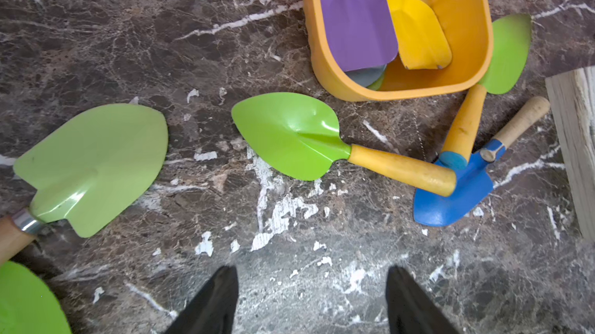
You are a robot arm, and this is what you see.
<question>Suppose a calibration error shifted a marker from the bright green shovel at (91, 168) to the purple shovel at (359, 29). In which direction is the shift, left or right?</question>
<answer>right</answer>
<question>Which word, right or left, makes 'the pale green blade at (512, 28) is not to the ___ of the gripper' true from the camera's view?</question>
<answer>left</answer>
<question>To set a cup at the far left of the pair in the image, next to which object should it go, the purple shovel at (359, 29) or the bright green shovel at (91, 168)?</question>
<answer>the bright green shovel</answer>
<question>Moving straight from the camera at a steady speed, which of the bright green shovel at (91, 168) or the pale green blade would be reached later?</question>
<answer>the pale green blade</answer>
<question>Adding atmospheric haze in post, where far objects fade toward gray, which of the pale green blade or the bright green shovel at (91, 168) would keep more of its original color?</question>
<answer>the bright green shovel</answer>
<question>If the gripper moves right in the camera's view, relative to the pale green blade is it heading toward it or away from it?</question>
<answer>toward it</answer>
